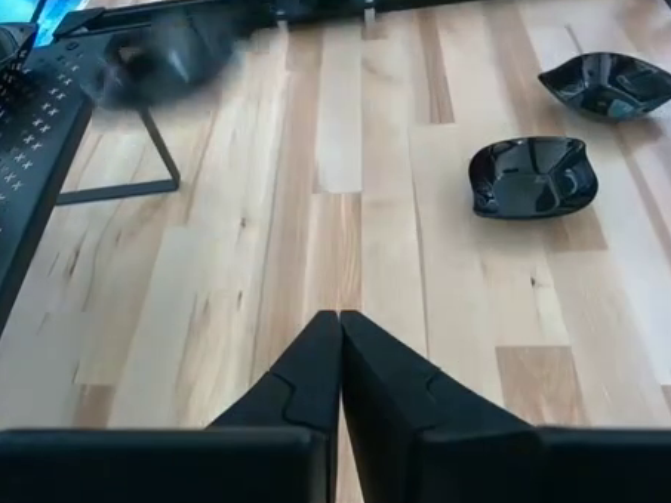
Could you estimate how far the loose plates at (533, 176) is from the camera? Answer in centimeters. It's 38.1 centimeters away.
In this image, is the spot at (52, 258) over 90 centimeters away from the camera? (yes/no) no
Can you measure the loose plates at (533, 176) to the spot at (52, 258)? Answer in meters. That's roughly 0.416 meters.
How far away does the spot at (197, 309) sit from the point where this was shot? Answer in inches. That's 14.5 inches.
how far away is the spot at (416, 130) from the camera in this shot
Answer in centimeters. Somewhere near 45.9 centimeters.
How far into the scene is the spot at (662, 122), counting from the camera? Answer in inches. Close to 17.0 inches.
